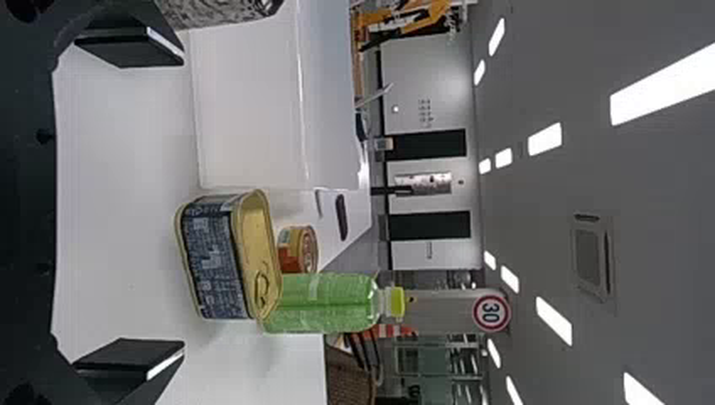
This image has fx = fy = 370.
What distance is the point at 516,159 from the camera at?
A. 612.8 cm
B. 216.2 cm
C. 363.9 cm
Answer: A. 612.8 cm
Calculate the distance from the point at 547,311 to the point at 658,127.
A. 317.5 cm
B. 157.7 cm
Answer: A. 317.5 cm
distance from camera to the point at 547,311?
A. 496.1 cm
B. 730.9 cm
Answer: A. 496.1 cm
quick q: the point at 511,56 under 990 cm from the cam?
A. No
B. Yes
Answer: B. Yes
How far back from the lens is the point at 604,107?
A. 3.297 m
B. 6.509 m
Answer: A. 3.297 m
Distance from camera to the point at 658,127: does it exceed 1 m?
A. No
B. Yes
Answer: B. Yes
